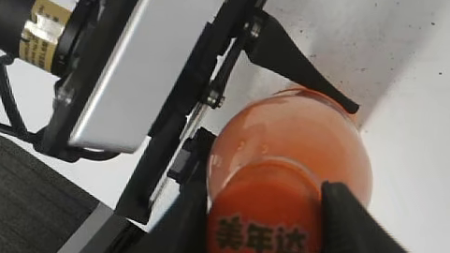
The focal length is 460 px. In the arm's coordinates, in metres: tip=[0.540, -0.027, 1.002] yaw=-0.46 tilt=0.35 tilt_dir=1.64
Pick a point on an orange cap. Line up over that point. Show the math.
Orange cap: at (266, 237)
Going straight down, the gripper lands at: (266, 219)
Offset right in the image ≈ 0.002 m
Offset up in the image ≈ 0.000 m
Image right, in the arm's axes = (cos(yaw), sin(yaw)) = (cos(-0.46), sin(-0.46)) = (0.896, -0.444)
Image up, in the arm's axes = (-sin(yaw), cos(yaw)) = (0.444, 0.896)
Move = offset right × image right + offset up × image up = 0.002 × (0.896, -0.444) + 0.000 × (0.444, 0.896) = (0.002, -0.001) m
Target = tip + move = (0.540, -0.027) + (0.002, -0.001) = (0.542, -0.028) m
Length of the move = √(0.002² + (-0.001)²) = 0.002 m
Already lined up (within 0.02 m)? 0.002 < 0.02, so yes
